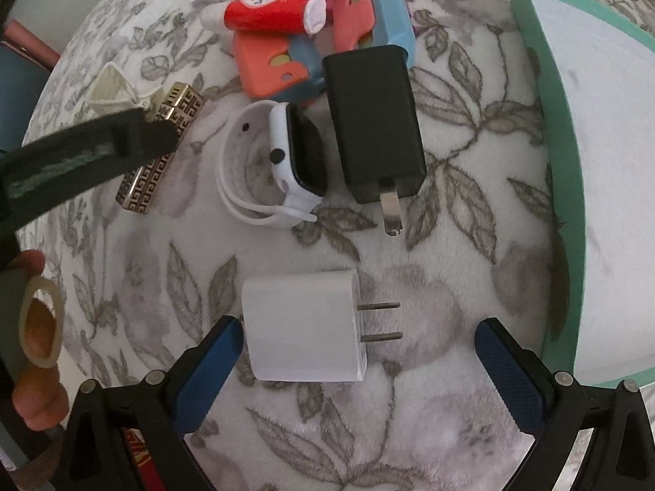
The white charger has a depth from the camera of 9cm.
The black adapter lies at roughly 8cm from the camera.
